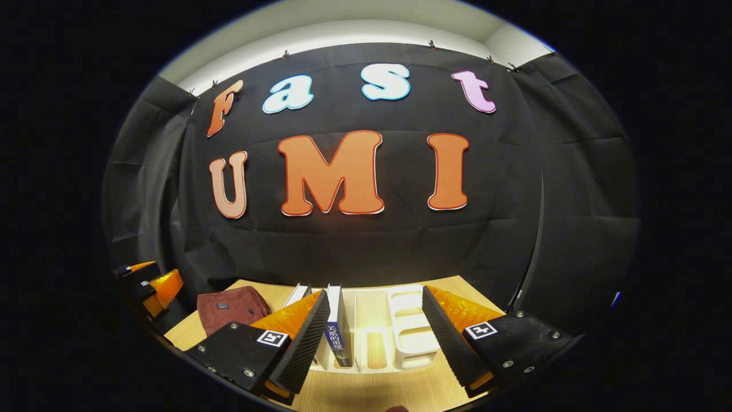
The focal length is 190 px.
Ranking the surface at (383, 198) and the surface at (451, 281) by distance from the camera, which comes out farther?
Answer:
surface at (451, 281)
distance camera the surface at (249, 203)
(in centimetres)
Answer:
62.7
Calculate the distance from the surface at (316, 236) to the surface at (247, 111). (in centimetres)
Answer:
68.6
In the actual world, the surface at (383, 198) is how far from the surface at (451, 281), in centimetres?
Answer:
55.4
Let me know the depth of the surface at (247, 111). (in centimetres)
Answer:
55.2
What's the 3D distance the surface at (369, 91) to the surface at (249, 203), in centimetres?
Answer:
68.0
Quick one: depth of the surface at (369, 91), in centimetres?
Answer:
55.6
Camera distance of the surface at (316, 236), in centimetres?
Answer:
67.2
